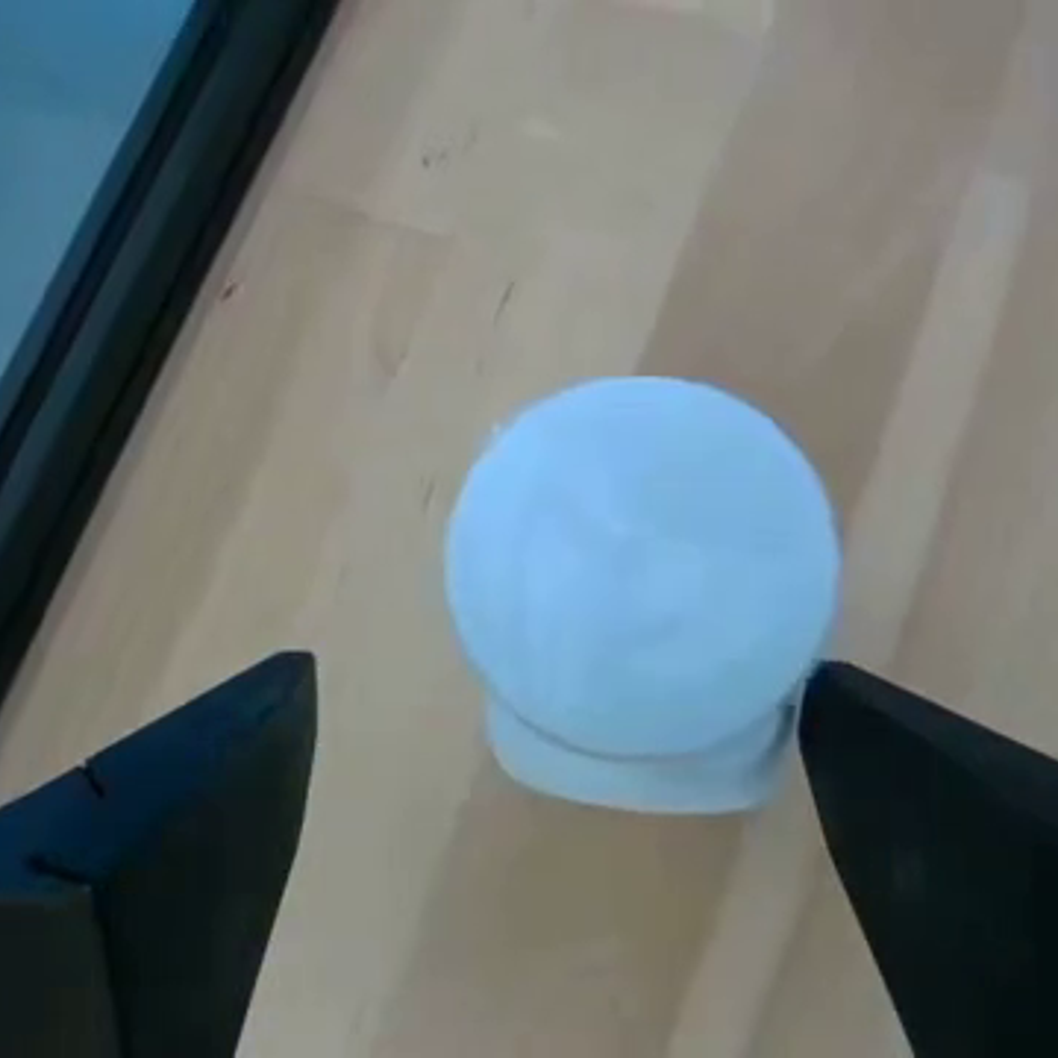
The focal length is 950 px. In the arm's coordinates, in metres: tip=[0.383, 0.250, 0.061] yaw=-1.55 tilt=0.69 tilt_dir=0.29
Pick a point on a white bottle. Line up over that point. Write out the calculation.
White bottle: at (645, 589)
Spot straight below the gripper: (563, 703)
Offset right in the image ≈ 0.010 m
Offset up in the image ≈ 0.008 m
Image right, in the arm's axes = (cos(yaw), sin(yaw)) = (cos(-1.55), sin(-1.55)) = (0.021, -1.000)
Image up, in the arm's axes = (-sin(yaw), cos(yaw)) = (1.000, 0.021)
Move = offset right * image right + offset up * image up = 0.010 * (0.021, -1.000) + 0.008 * (1.000, 0.021) = (0.008, -0.010) m
Target = tip + move = (0.383, 0.250) + (0.008, -0.010) = (0.391, 0.240) m
Length of the move = sqrt(0.008^2 + (-0.010)^2) = 0.013 m
Lined up already (within 0.02 m)? 0.013 < 0.02, so yes
